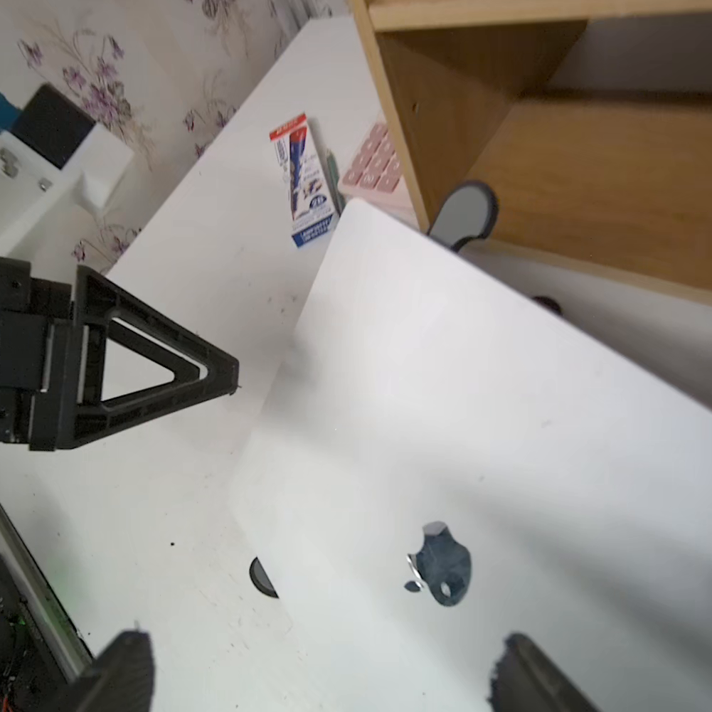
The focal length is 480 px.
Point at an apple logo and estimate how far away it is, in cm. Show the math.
Location: (443, 567)
Endpoints: (416, 552), (471, 576)
Apparent size = sqrt((471 - 416)^2 + (576 - 552)^2) = 60 px
Physical size: about 2.5 cm
Distance from the camera = focal length * physical size / apparent size = 480 * 2.5 / 60 = 20.0 cm
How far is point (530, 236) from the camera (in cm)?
33.2
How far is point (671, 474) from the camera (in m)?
0.154
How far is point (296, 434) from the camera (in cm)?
29.4
